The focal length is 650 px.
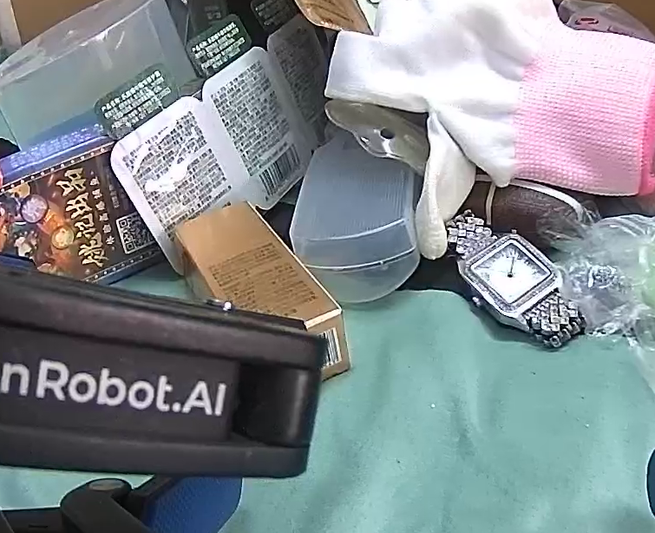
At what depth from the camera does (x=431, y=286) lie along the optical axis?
0.212m

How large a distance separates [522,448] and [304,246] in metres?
0.092

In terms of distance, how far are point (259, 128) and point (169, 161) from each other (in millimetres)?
43

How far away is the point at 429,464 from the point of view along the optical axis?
0.521 ft

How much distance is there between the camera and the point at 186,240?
0.227m

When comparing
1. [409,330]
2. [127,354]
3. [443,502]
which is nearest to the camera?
[127,354]

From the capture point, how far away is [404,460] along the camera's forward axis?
16.1 cm

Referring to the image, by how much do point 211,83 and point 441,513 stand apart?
0.186 m

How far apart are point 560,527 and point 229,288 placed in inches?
4.68

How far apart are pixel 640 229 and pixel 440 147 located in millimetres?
70

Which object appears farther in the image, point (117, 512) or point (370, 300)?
point (370, 300)

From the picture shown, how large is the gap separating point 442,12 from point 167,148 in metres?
0.113

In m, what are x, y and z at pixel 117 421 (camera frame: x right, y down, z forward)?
(-0.025, 0.017, 0.071)

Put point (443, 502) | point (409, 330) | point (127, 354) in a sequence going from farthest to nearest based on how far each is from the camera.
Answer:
point (409, 330)
point (443, 502)
point (127, 354)

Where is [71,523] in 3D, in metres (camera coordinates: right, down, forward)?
(-0.036, 0.033, 0.078)

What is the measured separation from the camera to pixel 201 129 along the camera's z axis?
250 mm

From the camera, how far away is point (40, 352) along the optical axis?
0.066 metres

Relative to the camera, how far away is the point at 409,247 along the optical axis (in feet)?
0.661

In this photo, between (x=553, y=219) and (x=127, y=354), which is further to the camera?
(x=553, y=219)

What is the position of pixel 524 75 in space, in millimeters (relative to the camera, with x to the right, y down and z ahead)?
(64, -65, 203)

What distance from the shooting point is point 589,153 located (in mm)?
189

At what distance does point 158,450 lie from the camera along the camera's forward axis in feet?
0.235

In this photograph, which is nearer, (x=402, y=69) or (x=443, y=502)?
(x=443, y=502)
